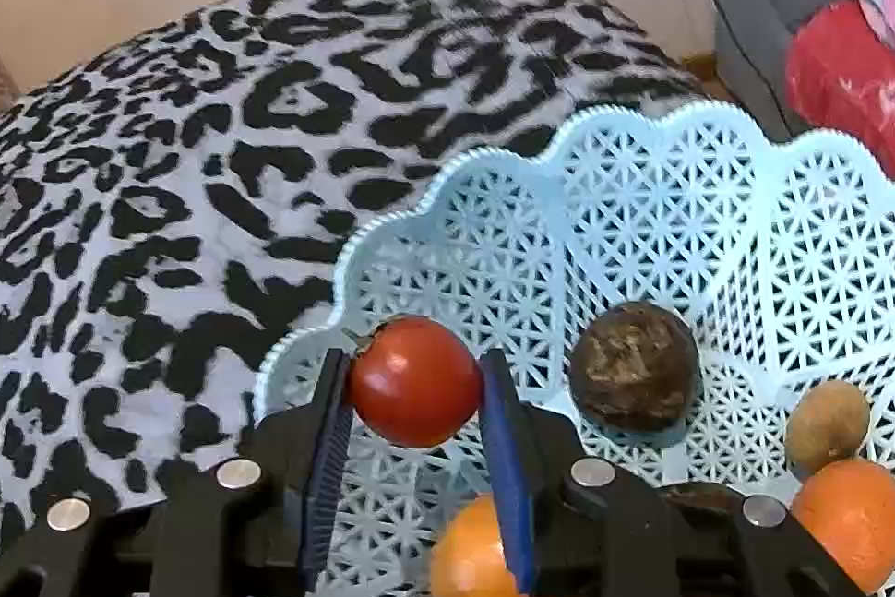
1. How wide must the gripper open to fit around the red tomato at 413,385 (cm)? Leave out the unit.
2.4
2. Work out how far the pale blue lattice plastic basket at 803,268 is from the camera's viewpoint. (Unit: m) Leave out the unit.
0.150
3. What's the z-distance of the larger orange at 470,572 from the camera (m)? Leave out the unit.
0.112
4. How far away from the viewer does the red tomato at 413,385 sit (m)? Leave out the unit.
0.105
